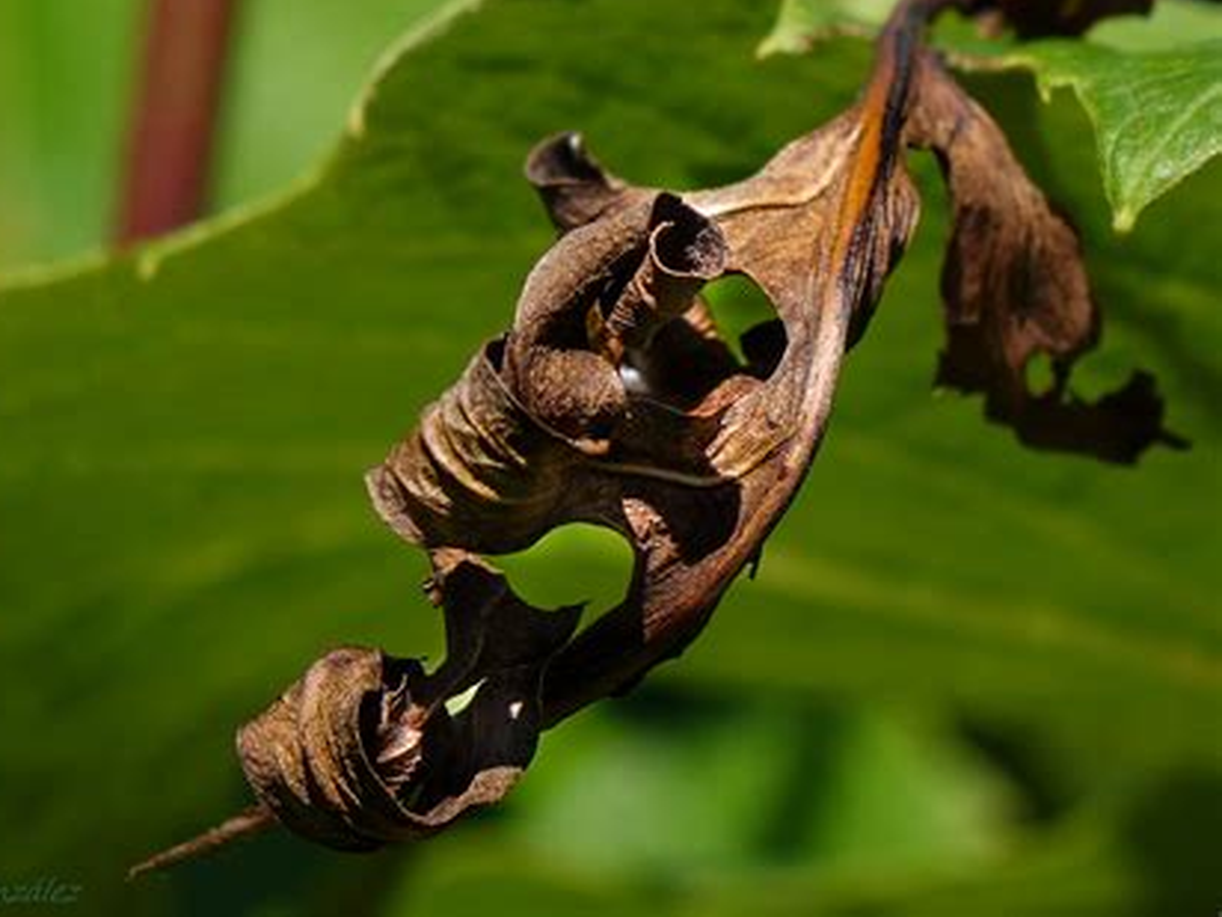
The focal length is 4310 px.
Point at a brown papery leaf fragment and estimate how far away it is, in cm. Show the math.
Location: (1021, 292)
Endpoints: (923, 63), (1101, 458)
Size in pixels = √((1101 − 923)² + (458 − 63)²) = 433 px
Real size ≈ 3.5 cm
Depth = focal length × real size ÷ size in pixels = 4310 × 3.5 ÷ 433 = 34.8 cm
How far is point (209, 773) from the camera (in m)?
0.48
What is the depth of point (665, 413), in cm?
32.0
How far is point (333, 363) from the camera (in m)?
0.41
